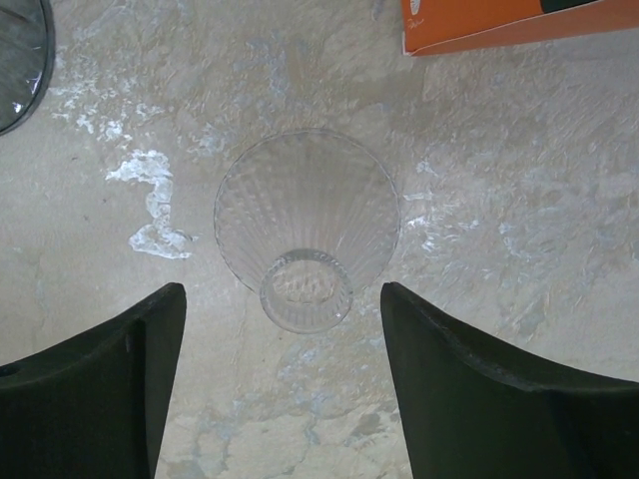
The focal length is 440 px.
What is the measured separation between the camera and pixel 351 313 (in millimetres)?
245

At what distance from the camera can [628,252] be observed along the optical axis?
0.236 m

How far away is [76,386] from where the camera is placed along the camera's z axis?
6.9 cm

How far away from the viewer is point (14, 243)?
224 millimetres

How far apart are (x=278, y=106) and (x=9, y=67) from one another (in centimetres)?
12.8

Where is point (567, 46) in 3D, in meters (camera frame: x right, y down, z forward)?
(0.110, -0.086, 0.201)

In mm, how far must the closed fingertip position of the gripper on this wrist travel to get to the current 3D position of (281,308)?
94

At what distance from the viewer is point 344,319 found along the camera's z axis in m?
0.246

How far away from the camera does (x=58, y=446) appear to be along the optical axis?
0.209 ft

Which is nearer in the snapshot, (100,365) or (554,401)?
(554,401)

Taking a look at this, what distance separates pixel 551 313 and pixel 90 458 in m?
0.241

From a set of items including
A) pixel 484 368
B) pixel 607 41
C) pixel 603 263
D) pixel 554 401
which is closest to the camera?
pixel 554 401

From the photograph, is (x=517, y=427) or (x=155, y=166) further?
(x=155, y=166)

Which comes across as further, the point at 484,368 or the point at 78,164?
the point at 78,164

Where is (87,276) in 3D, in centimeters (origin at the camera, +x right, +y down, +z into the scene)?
(-13.0, 2.1, 23.2)

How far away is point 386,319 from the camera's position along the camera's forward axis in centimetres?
14.4

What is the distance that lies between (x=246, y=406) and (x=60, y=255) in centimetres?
14.0

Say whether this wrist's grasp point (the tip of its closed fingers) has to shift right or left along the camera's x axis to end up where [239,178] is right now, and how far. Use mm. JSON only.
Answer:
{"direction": "left", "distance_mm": 28}

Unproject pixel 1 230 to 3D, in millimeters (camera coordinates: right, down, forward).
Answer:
(-173, -5, 221)

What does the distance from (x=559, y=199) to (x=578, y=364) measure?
10.2cm

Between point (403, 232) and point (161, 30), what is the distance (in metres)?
0.151

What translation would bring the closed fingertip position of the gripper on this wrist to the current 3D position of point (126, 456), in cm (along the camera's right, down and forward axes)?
(-2.9, 3.0, -5.8)

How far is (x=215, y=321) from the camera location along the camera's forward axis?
0.798 feet

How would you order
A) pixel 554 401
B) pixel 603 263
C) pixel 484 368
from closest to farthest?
1. pixel 554 401
2. pixel 484 368
3. pixel 603 263

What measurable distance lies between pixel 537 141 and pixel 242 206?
0.482 ft

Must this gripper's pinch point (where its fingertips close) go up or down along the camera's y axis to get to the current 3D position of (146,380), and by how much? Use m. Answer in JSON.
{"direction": "down", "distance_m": 0.017}

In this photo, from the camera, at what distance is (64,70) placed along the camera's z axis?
19.6 cm
